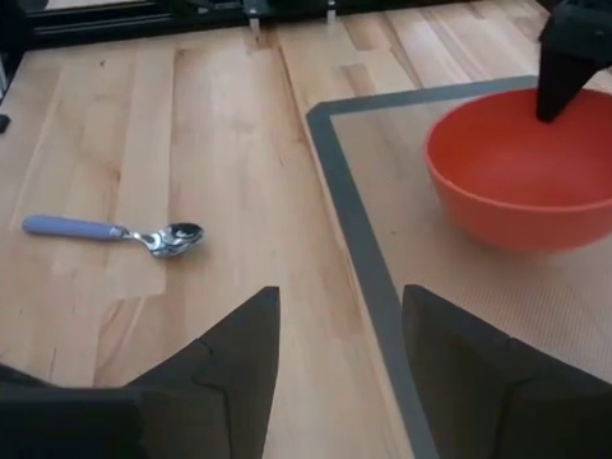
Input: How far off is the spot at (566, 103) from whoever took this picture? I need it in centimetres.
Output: About 31.1cm.
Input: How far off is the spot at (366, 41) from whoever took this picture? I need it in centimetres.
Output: About 54.4cm.
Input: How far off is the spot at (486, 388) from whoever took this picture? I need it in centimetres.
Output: About 6.6cm.
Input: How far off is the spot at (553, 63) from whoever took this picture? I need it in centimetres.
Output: About 29.4cm.
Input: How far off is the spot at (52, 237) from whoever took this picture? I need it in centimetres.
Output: About 35.0cm.
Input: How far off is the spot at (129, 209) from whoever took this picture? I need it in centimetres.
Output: About 36.9cm.
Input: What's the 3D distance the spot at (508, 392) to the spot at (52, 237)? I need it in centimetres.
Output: About 38.0cm.
